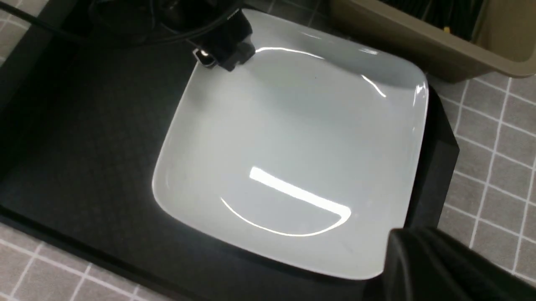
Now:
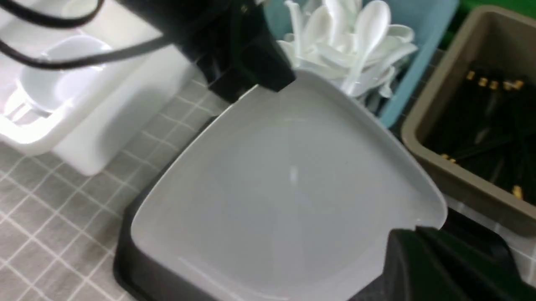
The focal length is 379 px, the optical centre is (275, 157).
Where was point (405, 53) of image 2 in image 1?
out of view
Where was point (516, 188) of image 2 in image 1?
[446, 29]
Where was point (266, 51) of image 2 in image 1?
moved
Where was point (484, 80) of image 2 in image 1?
out of view
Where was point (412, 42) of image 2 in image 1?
out of view
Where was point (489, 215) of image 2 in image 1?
[418, 63]
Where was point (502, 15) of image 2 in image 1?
out of view
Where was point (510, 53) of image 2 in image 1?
out of view
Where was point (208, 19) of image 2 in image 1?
moved
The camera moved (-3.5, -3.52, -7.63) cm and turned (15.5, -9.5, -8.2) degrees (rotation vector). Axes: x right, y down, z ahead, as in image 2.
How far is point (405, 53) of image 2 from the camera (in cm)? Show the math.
Same point in image 1: out of view, so can't triangulate
Estimated depth ≈ 51.9 cm
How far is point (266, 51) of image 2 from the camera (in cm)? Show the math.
Same point in image 1: it moved, so can't triangulate
Estimated depth ≈ 25.9 cm
